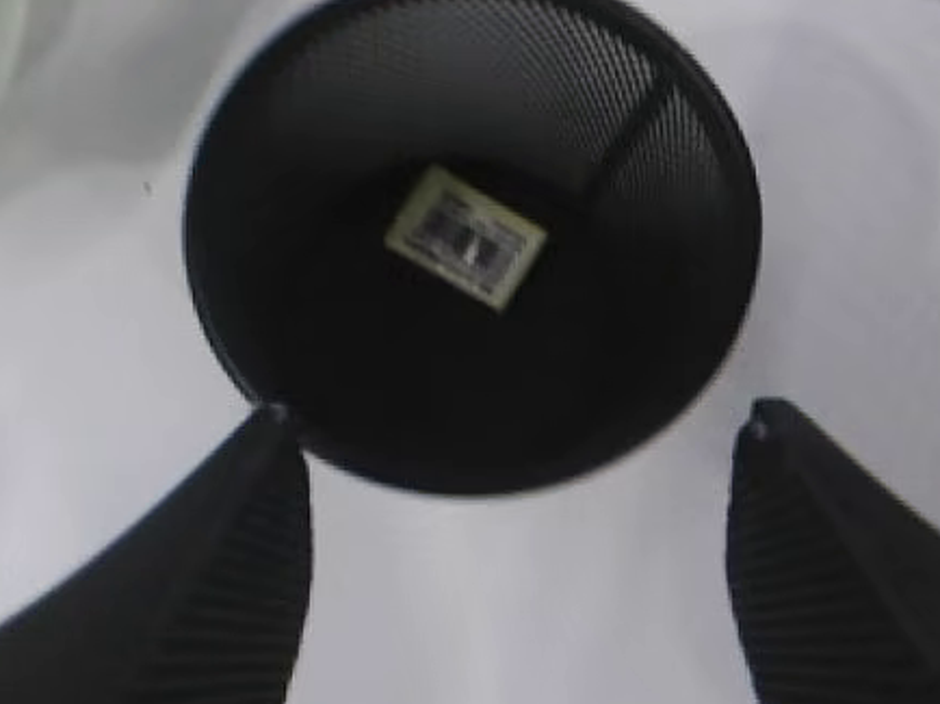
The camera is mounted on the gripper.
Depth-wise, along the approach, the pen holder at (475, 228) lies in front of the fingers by 0.12 m.
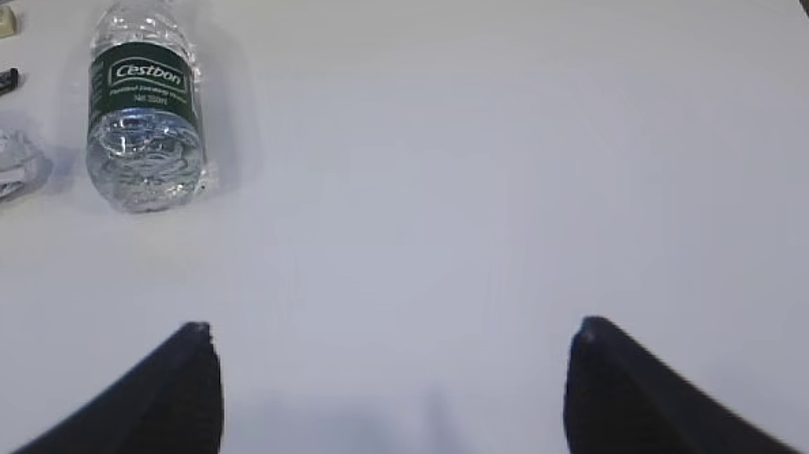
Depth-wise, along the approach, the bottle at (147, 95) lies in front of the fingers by 0.26 m.
